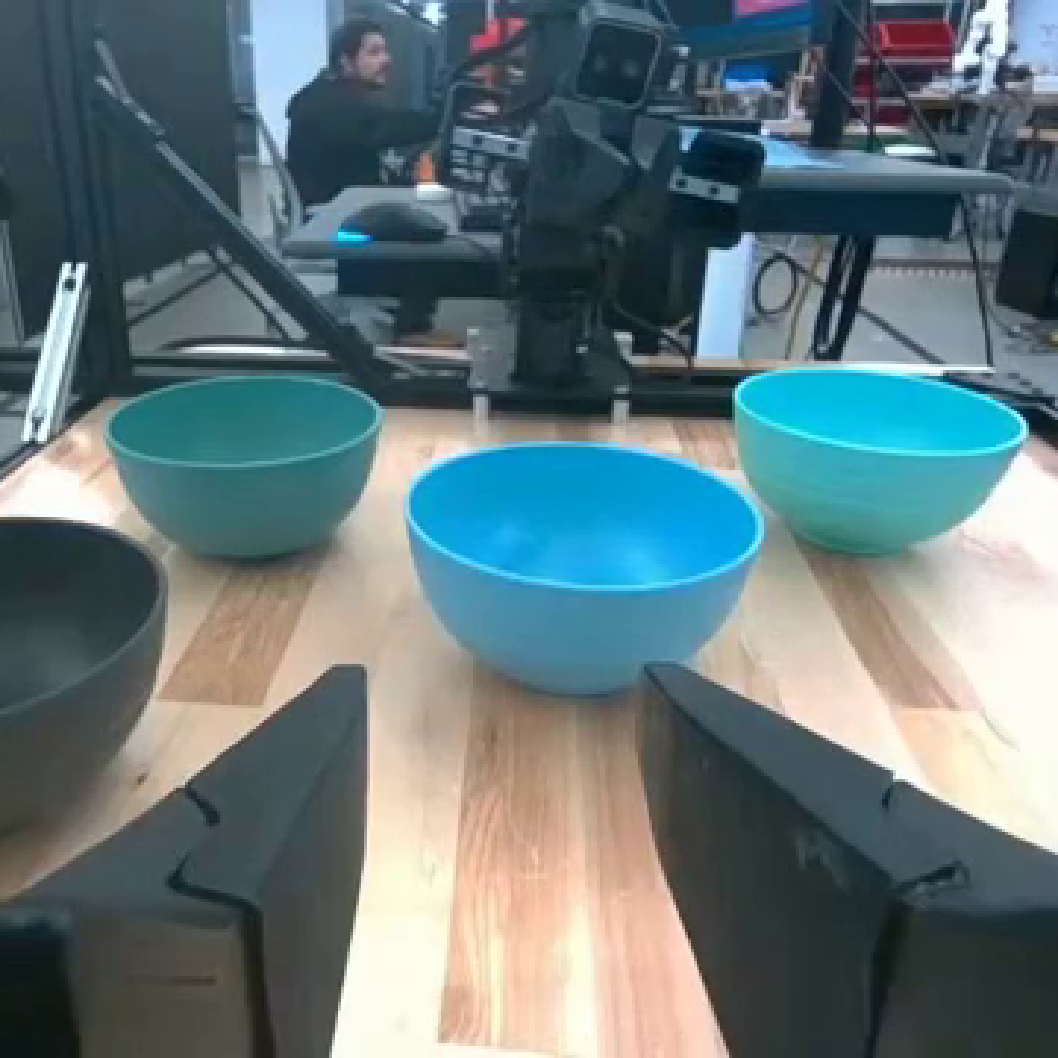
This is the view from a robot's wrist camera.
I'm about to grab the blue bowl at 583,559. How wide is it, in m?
About 0.129 m
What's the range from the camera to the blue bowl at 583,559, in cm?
About 47.8 cm
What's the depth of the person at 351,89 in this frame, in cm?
About 329.2 cm
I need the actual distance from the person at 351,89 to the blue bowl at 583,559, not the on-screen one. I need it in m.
About 3.229 m
